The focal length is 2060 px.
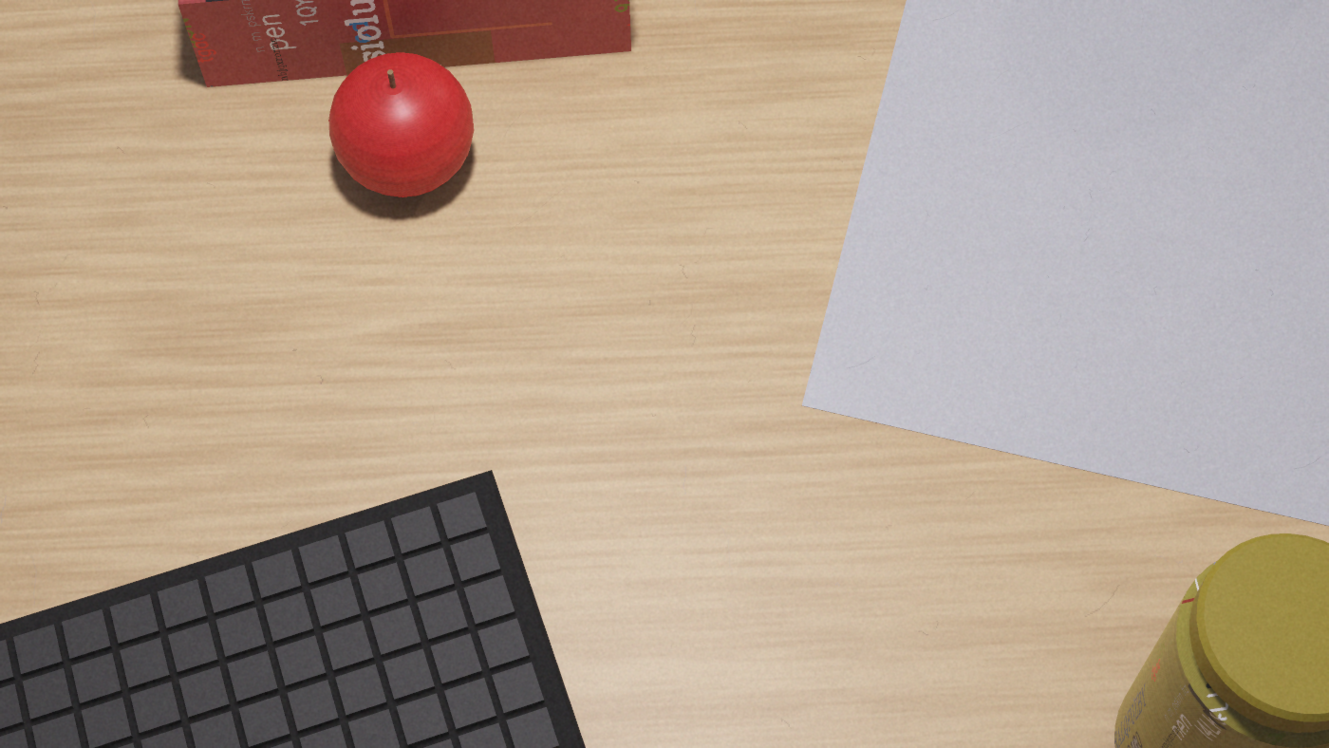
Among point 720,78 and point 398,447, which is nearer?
point 398,447

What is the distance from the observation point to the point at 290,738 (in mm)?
782

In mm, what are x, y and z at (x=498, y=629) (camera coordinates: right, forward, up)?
(-64, 798, -99)

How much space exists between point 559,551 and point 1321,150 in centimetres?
38.6

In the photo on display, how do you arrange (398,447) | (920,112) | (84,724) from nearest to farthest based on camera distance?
(84,724)
(398,447)
(920,112)

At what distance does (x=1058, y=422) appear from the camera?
2.808 ft

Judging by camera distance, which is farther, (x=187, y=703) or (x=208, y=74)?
(x=208, y=74)

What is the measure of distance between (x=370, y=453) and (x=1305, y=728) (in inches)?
15.28

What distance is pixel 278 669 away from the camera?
0.80 m

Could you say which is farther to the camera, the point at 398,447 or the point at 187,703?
the point at 398,447

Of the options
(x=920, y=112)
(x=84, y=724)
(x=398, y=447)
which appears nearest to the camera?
(x=84, y=724)

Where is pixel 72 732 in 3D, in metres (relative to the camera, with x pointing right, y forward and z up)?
(-0.225, 0.780, -0.136)

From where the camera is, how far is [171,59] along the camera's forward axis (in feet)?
3.10

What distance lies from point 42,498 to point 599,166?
10.94 inches

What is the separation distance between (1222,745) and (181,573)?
400 millimetres

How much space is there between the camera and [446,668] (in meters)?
0.79

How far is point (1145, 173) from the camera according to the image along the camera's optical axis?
0.91 metres

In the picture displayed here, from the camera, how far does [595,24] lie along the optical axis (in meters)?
0.92

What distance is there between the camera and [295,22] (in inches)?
35.52

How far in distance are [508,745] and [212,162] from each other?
309 millimetres

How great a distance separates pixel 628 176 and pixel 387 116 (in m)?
0.11

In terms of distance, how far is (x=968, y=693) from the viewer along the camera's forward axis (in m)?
0.80

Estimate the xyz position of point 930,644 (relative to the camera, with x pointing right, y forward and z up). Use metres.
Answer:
(0.105, 0.812, -0.107)
